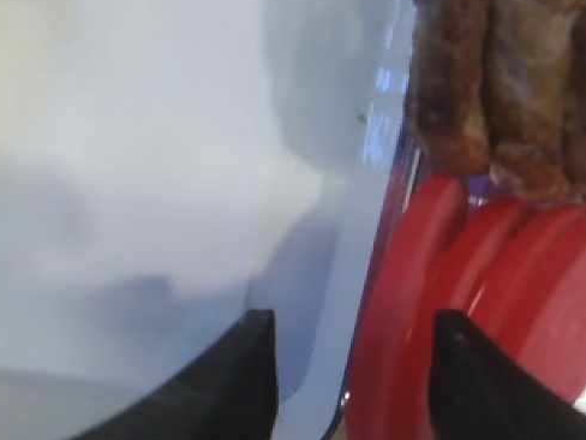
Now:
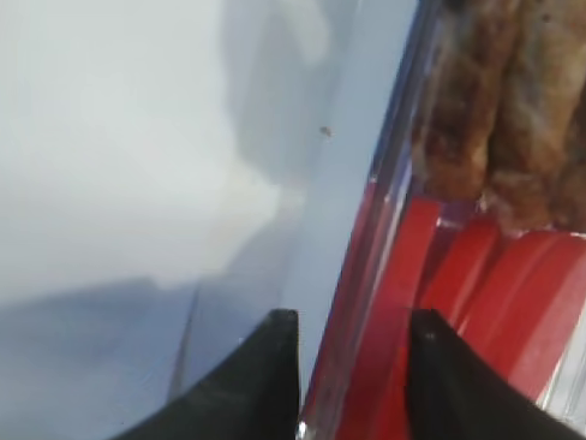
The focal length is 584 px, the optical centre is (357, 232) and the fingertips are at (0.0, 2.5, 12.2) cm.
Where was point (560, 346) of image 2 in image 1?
out of view
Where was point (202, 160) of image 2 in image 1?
[252, 152]
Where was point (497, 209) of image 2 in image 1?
[510, 182]
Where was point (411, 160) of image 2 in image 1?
[412, 137]
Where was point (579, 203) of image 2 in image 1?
out of view
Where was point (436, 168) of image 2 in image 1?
[432, 143]
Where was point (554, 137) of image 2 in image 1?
[542, 106]
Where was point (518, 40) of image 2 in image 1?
[492, 16]
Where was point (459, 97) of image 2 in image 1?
[438, 74]
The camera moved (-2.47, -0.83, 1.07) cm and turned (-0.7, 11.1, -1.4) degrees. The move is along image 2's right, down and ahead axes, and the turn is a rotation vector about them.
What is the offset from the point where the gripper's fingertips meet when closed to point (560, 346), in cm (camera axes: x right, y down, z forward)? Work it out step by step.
Same point in image 1: out of view, so can't triangulate
Depth ≈ 20.4 cm
Right of the camera = (x − centre x) × depth / focal length = (560 − 357) × 20.4 / 584 = 7.1 cm
Down from the camera = (y − centre y) × depth / focal length = (346 − 232) × 20.4 / 584 = 4.0 cm
Offset = (right, down, depth) − fingertips = (7.1, 4.0, 20.4) − (0.0, 2.5, 12.2) = (7.1, 1.5, 8.2) cm
Between the fingers? no
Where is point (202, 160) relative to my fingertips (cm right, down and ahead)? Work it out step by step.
Same point in image 1: (252, 152)
Lens distortion: small
Without the rotation = (252, 152) rotated by (0.7, -11.1, 1.4) degrees = (131, 136)
Shift in x = 131 − 202 = -71 px
Pixels from centre = 131 − 357 = -226 px
Depth = (focal length × move right − pixels from centre × move ahead) / shift = (584 × (-2.47) − (-226) × 1.07) / (-71) = (-1442.48 − (-241.82)) / (-71) = -1200.66 / (-71) = 16.9 cm
Right of the camera = (x − centre x) × depth / focal length = (202 − 357) × 16.9 / 584 = -4.5 cm
Down from the camera = (y − centre y) × depth / focal length = (160 − 232) × 16.9 / 584 = -2.1 cm
Offset = (right, down, depth) − fingertips = (-4.5, -2.1, 16.9) − (0.0, 2.5, 12.2) = (-4.5, -4.6, 4.7) cm
Between the fingers? no
